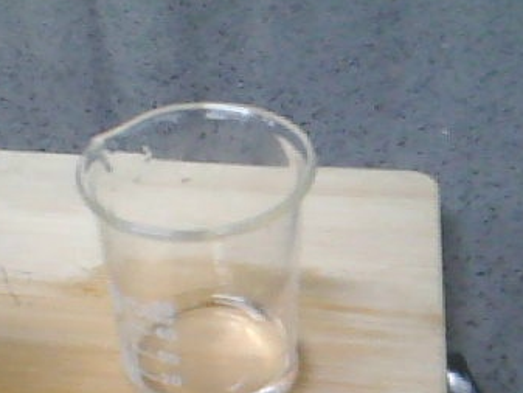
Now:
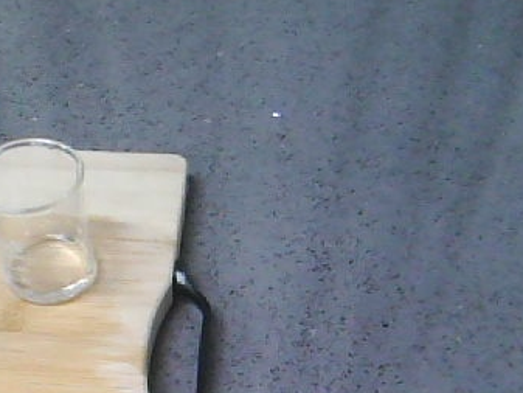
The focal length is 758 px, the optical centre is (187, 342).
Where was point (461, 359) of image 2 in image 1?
out of view
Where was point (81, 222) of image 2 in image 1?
[292, 270]
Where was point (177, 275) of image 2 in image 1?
[452, 381]
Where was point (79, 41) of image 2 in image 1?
[236, 32]
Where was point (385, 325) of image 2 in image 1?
out of view
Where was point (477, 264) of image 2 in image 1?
out of view
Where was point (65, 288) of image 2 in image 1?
out of view
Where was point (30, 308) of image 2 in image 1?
out of view
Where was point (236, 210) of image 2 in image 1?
out of view
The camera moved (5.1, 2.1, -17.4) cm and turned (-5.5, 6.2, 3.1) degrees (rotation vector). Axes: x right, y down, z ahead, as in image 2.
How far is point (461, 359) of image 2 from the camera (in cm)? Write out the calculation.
Same point in image 1: out of view, so can't triangulate
Depth by eye ≈ 35.4 cm
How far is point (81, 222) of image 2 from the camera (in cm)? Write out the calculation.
Same point in image 1: (292, 270)
Lens distortion: small
Without the rotation = (292, 270) rotated by (5.5, -6.2, -3.1) degrees = (204, 193)
Shift in x = 204 - 81 = 123 px
Pixels from centre = 204 - 187 = 17 px
Depth = (focal length * move right - pixels from centre * move ahead) / shift = (758 * 5.1 - 17 * (-17.4)) / 123 = (3865.8 - (-295.8)) / 123 = 4161.6 / 123 = 33.8 cm
